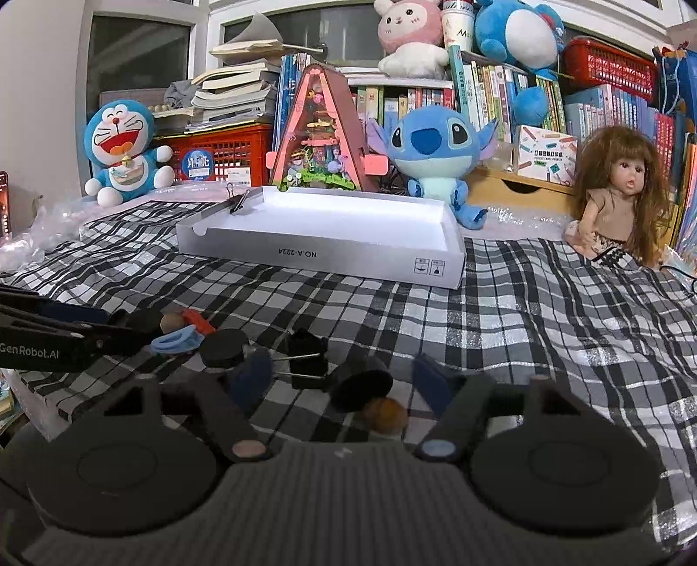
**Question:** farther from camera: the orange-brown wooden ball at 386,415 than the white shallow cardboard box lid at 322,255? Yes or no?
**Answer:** No

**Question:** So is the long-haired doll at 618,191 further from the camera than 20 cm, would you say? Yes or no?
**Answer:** Yes

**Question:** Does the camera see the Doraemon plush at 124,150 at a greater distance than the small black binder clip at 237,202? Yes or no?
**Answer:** Yes

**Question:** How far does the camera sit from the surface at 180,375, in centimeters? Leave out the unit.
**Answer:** 17.5

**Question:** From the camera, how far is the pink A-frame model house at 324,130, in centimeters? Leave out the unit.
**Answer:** 50.0

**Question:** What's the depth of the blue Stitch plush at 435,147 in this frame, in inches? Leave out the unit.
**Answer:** 17.1

